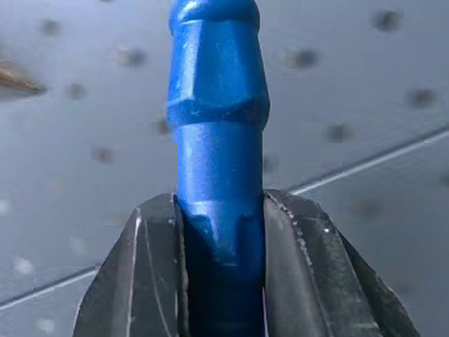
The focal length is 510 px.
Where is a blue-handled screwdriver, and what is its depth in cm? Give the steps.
Location: (216, 178)
Endpoints: (177, 199), (263, 198)
Span in pixels = sqrt((263 - 177)^2 + (199 - 198)^2) = 86 px
Actual span ≈ 1.5 cm
Depth = focal length * actual span / span in pixels = 510 * 1.5 / 86 = 8.9 cm
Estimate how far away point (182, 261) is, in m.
0.075
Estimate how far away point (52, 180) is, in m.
0.173
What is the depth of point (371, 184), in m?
0.148
